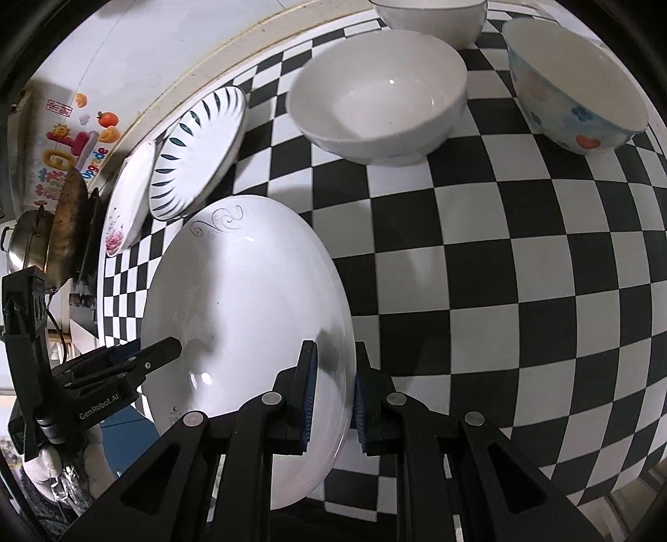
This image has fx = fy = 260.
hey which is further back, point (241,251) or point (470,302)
Probably point (241,251).

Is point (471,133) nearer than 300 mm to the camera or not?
Yes

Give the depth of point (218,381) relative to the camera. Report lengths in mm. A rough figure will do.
Roughly 193 mm.

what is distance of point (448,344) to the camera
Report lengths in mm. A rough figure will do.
Estimated at 155 mm.

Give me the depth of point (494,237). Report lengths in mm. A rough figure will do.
It's about 149 mm away.

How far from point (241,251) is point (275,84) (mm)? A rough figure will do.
Close to 238 mm.

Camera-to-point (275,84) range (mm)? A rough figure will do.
Approximately 252 mm.

